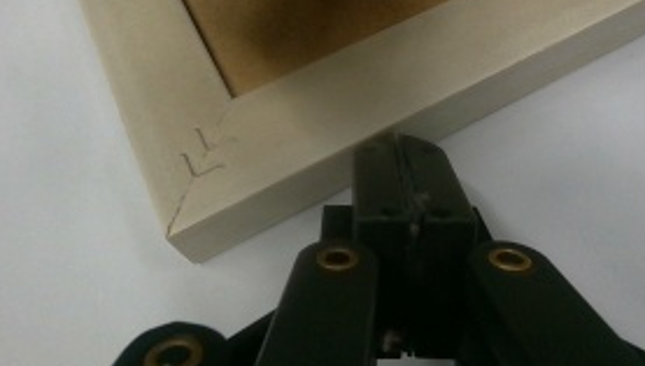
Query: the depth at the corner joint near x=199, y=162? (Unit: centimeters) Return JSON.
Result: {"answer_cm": 10.3}
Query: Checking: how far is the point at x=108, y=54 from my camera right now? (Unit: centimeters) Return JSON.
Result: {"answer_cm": 12.7}
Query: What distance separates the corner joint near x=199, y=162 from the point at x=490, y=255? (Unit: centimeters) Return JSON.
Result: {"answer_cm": 5.9}
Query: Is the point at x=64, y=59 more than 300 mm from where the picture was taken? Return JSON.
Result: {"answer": false}
